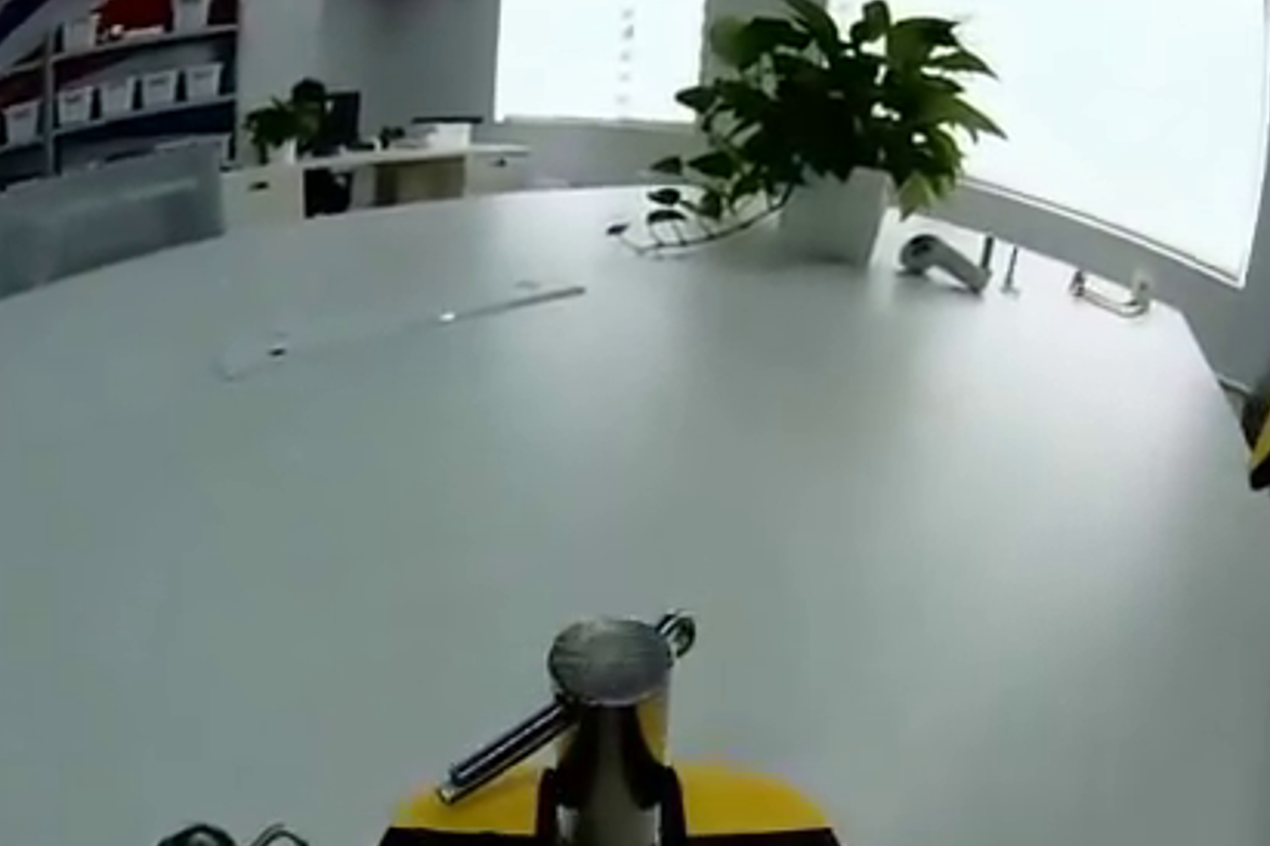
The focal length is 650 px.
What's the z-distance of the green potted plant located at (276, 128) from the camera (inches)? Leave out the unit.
99.3

